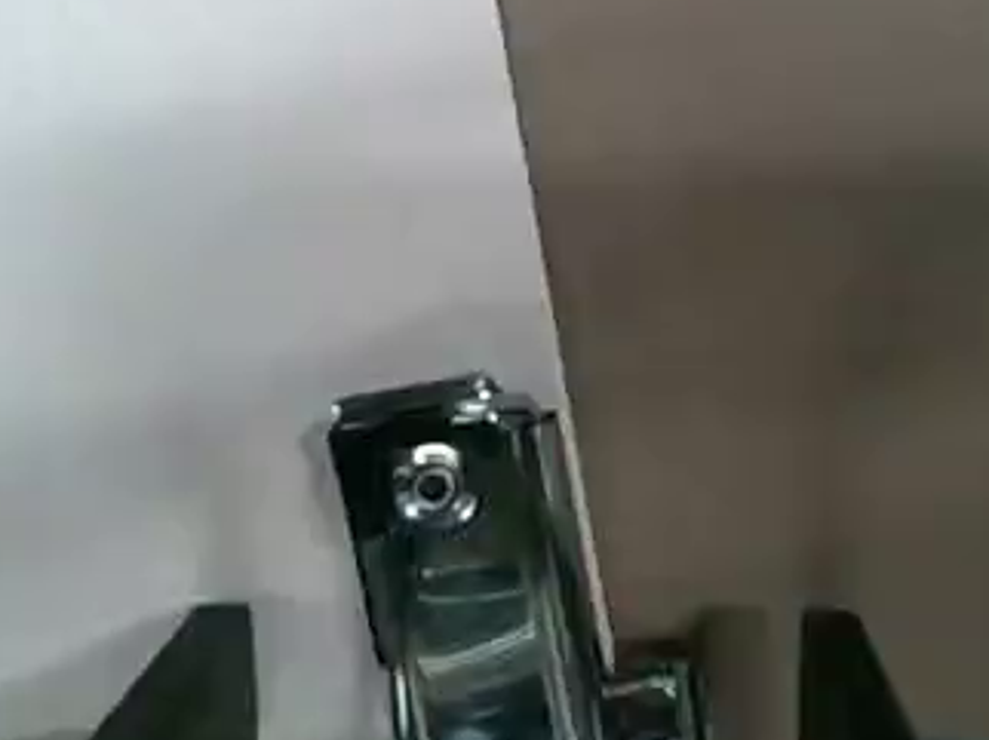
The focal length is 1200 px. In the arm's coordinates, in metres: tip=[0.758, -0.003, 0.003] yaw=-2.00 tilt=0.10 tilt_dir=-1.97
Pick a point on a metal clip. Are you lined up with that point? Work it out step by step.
Metal clip: at (499, 673)
Where the gripper would land: (532, 649)
Offset right in the image ≈ -0.005 m
Offset up in the image ≈ 0.001 m
Image right, in the arm's axes = (cos(yaw), sin(yaw)) = (cos(-2.00), sin(-2.00)) = (-0.416, -0.909)
Image up, in the arm's axes = (-sin(yaw), cos(yaw)) = (0.909, -0.416)
Move = offset right × image right + offset up × image up = -0.005 × (-0.416, -0.909) + 0.001 × (0.909, -0.416) = (0.003, 0.004) m
Goal = tip + move = (0.758, -0.003) + (0.003, 0.004) = (0.761, 0.001) m
Distance to move = √(0.003² + 0.004²) = 0.005 m
Lined up (within 0.02 m)? 0.005 < 0.02, so yes
